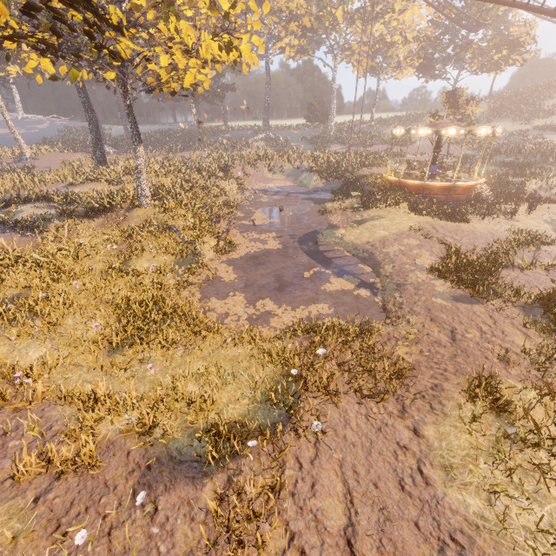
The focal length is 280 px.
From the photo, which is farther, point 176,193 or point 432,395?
point 176,193

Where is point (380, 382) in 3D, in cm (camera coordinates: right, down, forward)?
(250, 254, 675)

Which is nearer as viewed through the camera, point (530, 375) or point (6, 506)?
point (6, 506)

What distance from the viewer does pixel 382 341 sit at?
8.31m

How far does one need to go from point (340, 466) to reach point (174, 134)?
6895cm

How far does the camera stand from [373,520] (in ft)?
14.2

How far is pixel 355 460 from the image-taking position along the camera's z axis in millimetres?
5133

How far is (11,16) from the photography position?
1075 centimetres

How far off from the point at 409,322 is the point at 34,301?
13.0 m

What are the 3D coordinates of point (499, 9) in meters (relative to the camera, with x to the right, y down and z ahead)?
(30.62, -37.12, 38.50)

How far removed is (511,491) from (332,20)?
193ft

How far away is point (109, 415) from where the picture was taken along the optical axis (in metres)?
5.97

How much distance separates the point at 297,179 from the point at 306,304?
24719mm

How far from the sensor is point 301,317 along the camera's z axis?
959 centimetres

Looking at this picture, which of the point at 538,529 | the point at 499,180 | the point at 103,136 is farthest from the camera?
the point at 103,136

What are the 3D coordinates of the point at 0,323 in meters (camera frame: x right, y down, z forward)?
(-8.95, 1.47, 8.96)

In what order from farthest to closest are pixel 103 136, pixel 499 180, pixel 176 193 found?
pixel 103 136 > pixel 499 180 > pixel 176 193

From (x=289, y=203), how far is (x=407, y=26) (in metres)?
49.7

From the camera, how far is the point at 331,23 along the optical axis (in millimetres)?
44406

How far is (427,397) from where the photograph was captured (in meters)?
6.27

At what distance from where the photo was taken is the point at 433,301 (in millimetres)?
9461

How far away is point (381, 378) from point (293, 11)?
6253 cm
